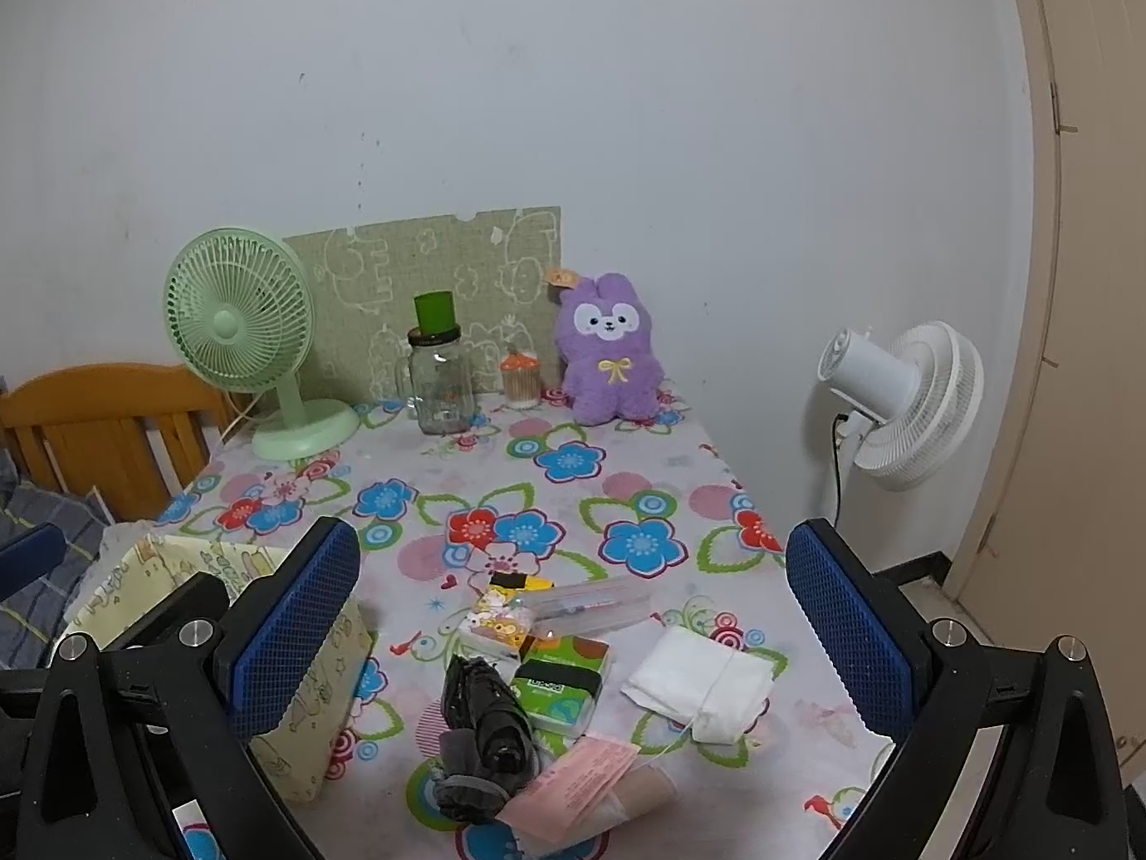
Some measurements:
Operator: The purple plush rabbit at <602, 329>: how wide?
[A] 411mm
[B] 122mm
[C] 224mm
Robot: B
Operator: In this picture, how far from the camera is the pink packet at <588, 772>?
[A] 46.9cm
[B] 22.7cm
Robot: B
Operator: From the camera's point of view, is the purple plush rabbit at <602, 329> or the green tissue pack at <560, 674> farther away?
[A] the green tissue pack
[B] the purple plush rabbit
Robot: B
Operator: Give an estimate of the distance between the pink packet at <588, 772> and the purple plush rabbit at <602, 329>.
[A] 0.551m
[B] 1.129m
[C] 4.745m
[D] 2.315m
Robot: A
